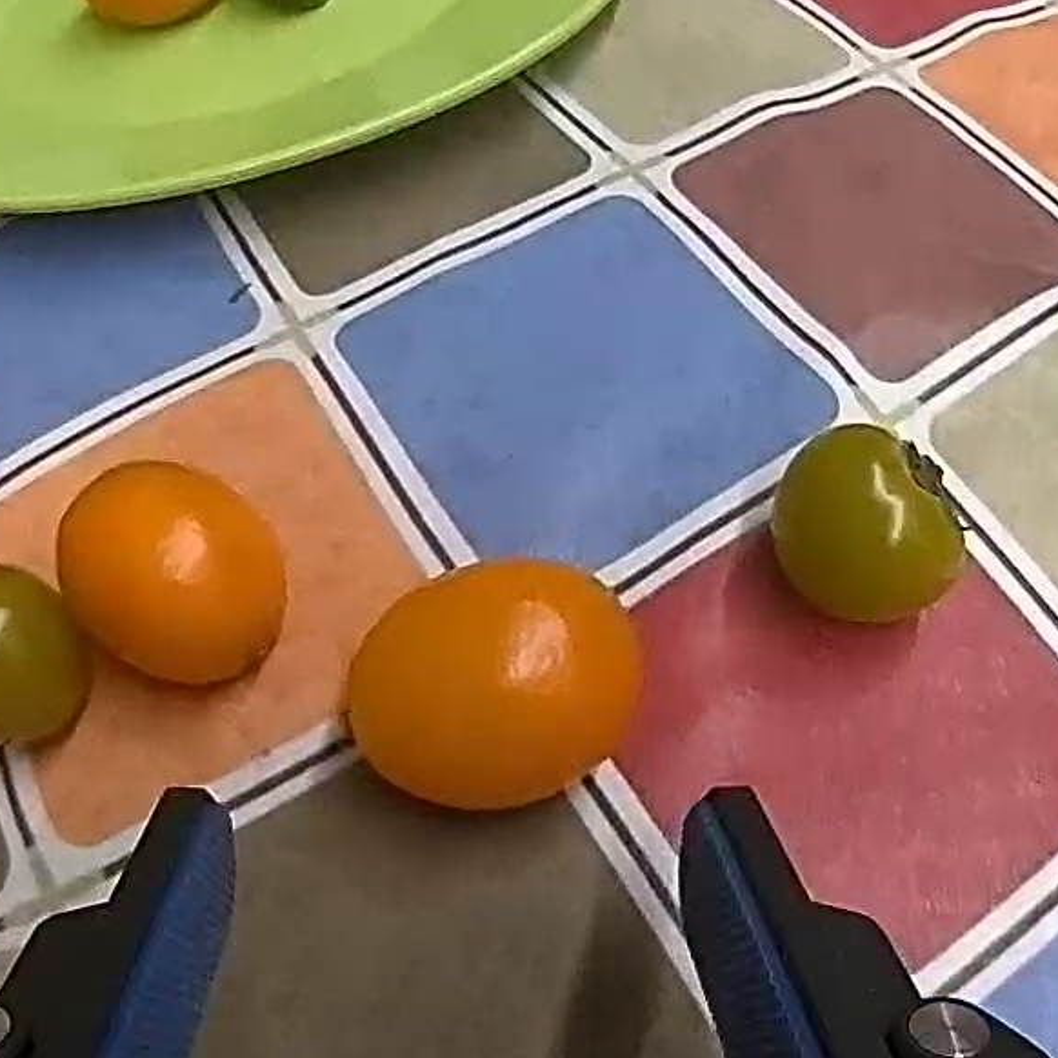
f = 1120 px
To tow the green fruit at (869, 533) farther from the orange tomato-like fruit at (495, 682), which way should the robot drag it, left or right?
right
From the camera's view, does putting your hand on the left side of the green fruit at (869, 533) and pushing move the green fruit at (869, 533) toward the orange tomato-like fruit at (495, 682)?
no
